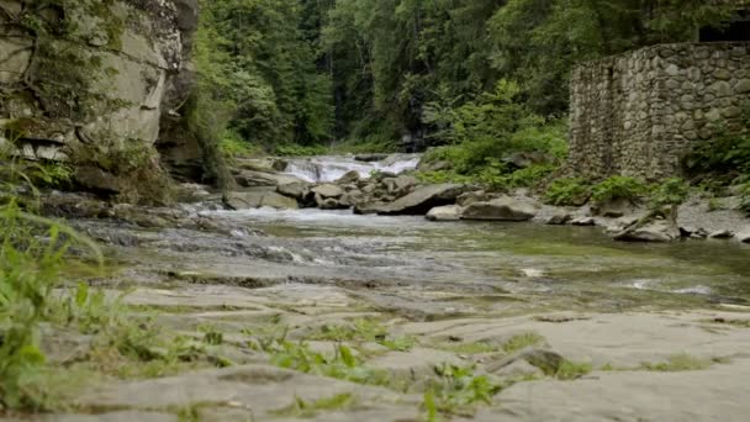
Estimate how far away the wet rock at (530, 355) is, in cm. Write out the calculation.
Endpoints: (490, 364), (561, 367)
True size ≈ 27.4 cm
Size in the image = √((561 - 490)² + (367 - 364)²) = 71 px
Focal length ≈ 760 px
Depth = focal length × true size / size in the image = 760 × 27.4 / 71 = 293.3 cm
